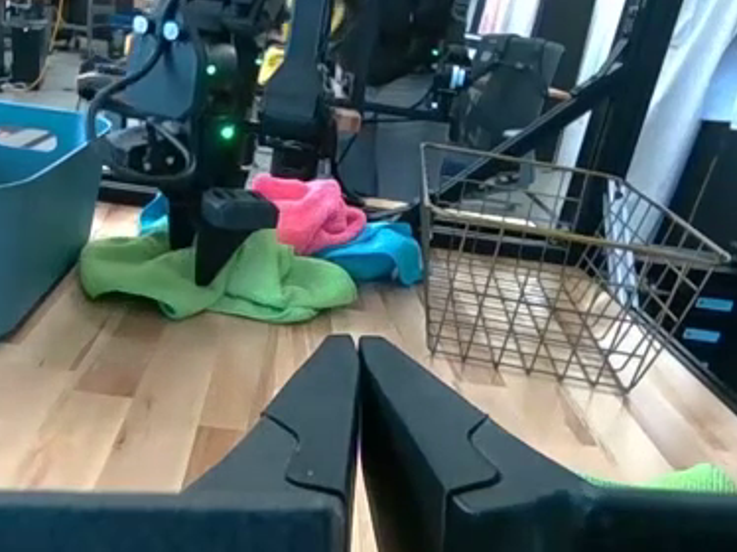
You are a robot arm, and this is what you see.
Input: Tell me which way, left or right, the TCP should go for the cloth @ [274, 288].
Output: The cloth @ [274, 288]? left.
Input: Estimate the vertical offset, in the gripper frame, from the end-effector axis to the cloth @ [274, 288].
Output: Move the gripper 6 in down.
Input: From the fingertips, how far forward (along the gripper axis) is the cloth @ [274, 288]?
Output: The cloth @ [274, 288] is 15 in ahead.
